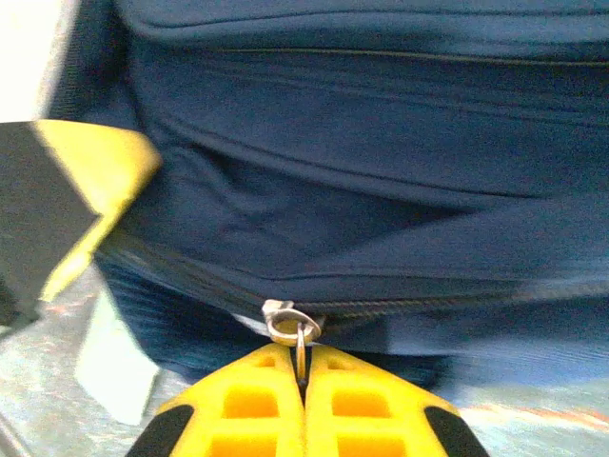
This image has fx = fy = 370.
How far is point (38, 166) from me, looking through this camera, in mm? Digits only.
115

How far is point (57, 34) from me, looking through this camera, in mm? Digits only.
449

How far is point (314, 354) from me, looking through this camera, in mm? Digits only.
84

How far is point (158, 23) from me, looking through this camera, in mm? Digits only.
139

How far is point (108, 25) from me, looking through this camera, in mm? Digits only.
162

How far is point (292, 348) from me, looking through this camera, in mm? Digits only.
87

